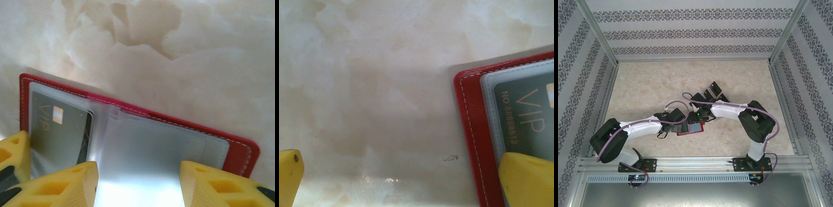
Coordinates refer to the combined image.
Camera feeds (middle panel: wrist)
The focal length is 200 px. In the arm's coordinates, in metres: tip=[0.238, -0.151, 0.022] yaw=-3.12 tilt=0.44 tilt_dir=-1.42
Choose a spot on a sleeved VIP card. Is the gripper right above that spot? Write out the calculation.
Sleeved VIP card: at (529, 112)
Going straight down, the gripper lands at: (402, 152)
Gap right in the picture ~ 0.061 m
Gap up in the picture ~ 0.023 m
Picture right, in the arm's axes = (cos(yaw), sin(yaw)) = (cos(-3.12), sin(-3.12)) = (-1.000, -0.022)
Picture up, in the arm's axes = (-sin(yaw), cos(yaw)) = (0.022, -1.000)
Move = gap right * picture right + gap up * picture up = 0.061 * (-1.000, -0.022) + 0.023 * (0.022, -1.000) = (-0.060, -0.024) m
Target = tip + move = (0.238, -0.151) + (-0.060, -0.024) = (0.178, -0.175) m
Length of the move = sqrt((-0.060)**2 + (-0.024)**2) = 0.065 m
Lined up (within 0.02 m)? 0.065 >= 0.02, so no
